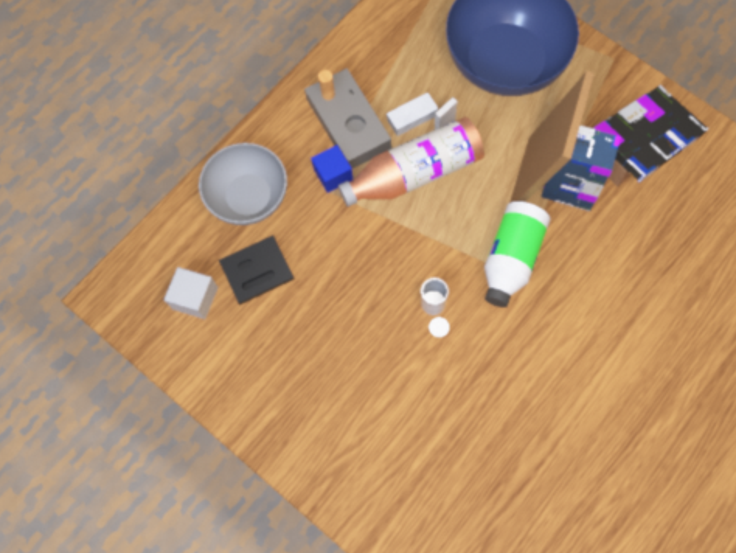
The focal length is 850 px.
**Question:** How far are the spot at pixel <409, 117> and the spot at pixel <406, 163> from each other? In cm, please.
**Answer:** ~9.7cm

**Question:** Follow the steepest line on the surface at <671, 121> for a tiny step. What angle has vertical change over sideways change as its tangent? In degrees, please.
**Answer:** ~21 deg

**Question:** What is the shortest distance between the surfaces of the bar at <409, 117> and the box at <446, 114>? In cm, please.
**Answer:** ~1.4cm

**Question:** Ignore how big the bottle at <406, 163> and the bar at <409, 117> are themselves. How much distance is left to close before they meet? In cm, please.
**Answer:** ~3.2cm

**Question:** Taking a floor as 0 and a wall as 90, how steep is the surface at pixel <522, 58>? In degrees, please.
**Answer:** ~0 deg

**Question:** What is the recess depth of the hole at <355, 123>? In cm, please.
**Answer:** ~1.2cm

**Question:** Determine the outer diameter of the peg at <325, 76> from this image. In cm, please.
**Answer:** ~1.8cm

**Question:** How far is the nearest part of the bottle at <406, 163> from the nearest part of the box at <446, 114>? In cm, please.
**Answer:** ~0.7cm

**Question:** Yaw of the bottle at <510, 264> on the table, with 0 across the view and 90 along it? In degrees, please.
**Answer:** ~68 deg

